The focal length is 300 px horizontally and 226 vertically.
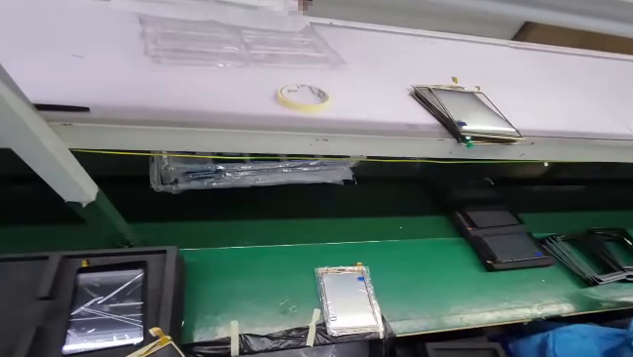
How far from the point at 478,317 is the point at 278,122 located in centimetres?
79.2

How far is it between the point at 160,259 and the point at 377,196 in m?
1.048

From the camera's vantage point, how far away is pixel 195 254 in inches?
29.94

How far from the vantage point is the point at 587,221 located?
3.795 feet

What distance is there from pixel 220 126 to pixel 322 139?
154 millimetres

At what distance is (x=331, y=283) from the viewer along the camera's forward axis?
728 mm

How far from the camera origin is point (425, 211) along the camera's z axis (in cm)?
149.1

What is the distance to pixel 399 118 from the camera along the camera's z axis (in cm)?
56.3

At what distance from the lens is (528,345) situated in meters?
0.991

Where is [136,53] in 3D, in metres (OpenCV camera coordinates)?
(-0.295, -0.261, 0.562)

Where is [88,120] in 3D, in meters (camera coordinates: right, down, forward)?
(-0.306, -0.100, 0.430)

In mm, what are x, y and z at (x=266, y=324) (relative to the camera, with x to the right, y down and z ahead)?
(-114, 439, 616)

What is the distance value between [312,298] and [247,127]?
1.780 feet

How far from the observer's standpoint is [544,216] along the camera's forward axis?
3.695ft

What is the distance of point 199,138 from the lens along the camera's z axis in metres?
0.464

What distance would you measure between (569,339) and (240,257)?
46.74 inches

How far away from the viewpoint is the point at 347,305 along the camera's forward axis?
67.9 cm
